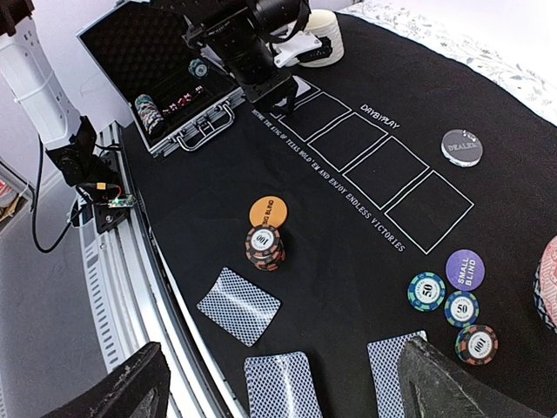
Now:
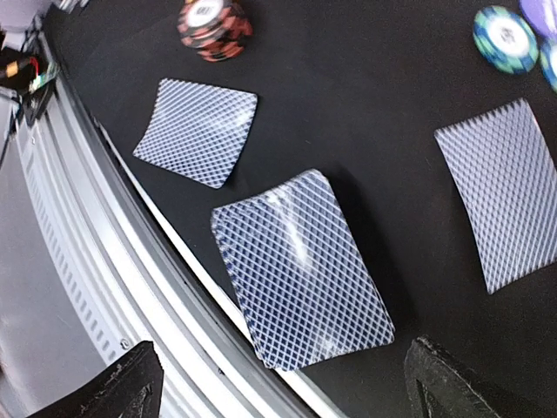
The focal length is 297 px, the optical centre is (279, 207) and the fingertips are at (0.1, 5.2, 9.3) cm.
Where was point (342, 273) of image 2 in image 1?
[307, 407]
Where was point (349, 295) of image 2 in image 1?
out of view
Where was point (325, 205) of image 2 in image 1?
[304, 370]
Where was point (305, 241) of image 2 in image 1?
[292, 386]
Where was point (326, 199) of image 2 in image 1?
[305, 368]
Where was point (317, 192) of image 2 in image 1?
[301, 363]
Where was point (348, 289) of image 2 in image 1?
[308, 414]
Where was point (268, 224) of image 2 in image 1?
[274, 372]
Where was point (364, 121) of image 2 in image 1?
[333, 331]
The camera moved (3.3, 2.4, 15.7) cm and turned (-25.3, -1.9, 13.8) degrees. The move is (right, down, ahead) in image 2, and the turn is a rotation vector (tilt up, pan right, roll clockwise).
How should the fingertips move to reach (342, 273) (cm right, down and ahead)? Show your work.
In image 1: (307, 407)
Lens distortion: too large to triangulate
Estimated depth ≈ 12.9 cm
Right of the camera = (x − centre x) × depth / focal length = (342 − 279) × 12.9 / 297 = 2.7 cm
Down from the camera = (y − centre y) × depth / focal length = (273 − 207) × 12.9 / 297 = 2.9 cm
Offset = (right, down, depth) − fingertips = (2.7, 2.9, 12.9) − (0.1, 5.2, 9.3) = (2.6, -2.3, 3.6) cm
Between the fingers? no
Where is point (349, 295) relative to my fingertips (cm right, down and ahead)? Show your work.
In image 1: out of view, so can't triangulate
Estimated depth ≈ 12.9 cm
Right of the camera ≈ 3.2 cm
Down from the camera ≈ 4.0 cm
Offset = (right, down, depth) − fingertips = (3.2, 4.0, 12.9) − (0.1, 5.2, 9.3) = (3.1, -1.2, 3.6) cm
Between the fingers? no
